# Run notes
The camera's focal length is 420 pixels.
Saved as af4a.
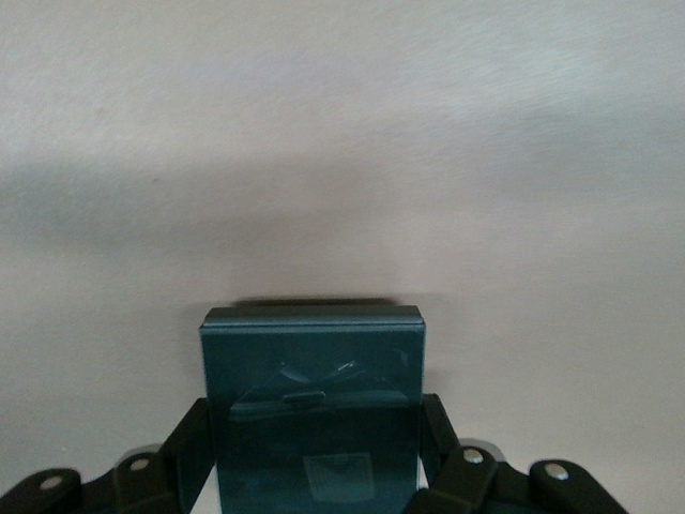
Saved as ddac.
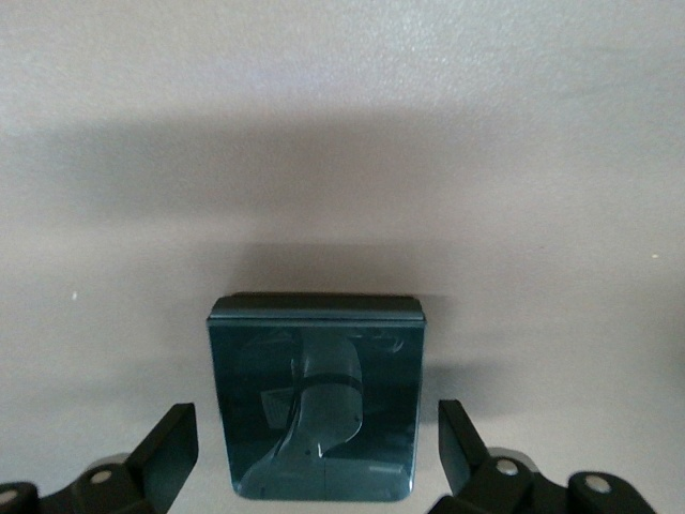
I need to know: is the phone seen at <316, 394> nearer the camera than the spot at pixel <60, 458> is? Yes.
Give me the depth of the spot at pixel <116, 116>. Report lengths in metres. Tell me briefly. Close to 0.126 m.
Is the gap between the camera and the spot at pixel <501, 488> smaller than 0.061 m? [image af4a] No.
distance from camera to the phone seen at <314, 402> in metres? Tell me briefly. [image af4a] About 0.132 m.
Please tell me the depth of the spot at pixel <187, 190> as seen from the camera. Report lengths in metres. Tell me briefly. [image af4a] It's 0.135 m away.
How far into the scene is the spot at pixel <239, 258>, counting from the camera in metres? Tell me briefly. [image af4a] Roughly 0.143 m from the viewpoint.
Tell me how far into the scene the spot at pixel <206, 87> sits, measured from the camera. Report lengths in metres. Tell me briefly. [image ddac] That's 0.123 m.
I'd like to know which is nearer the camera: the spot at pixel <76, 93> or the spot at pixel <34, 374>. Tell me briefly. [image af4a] The spot at pixel <76, 93> is closer.
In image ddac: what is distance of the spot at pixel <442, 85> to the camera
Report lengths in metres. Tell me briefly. Approximately 0.122 m.
